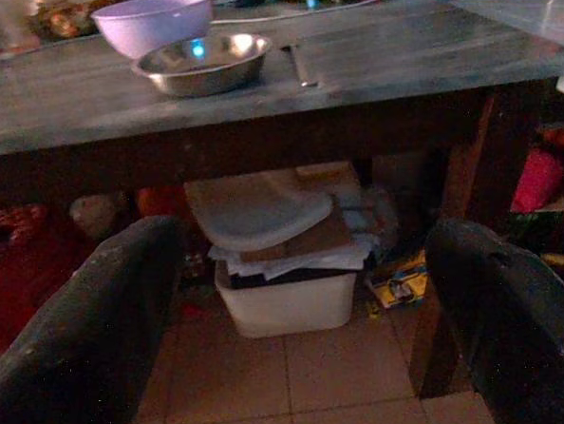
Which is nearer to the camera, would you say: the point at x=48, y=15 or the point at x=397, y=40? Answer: The point at x=397, y=40 is in front.
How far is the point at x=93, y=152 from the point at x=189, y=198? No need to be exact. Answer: ~47cm
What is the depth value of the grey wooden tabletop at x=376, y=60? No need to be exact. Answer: Close to 44cm.
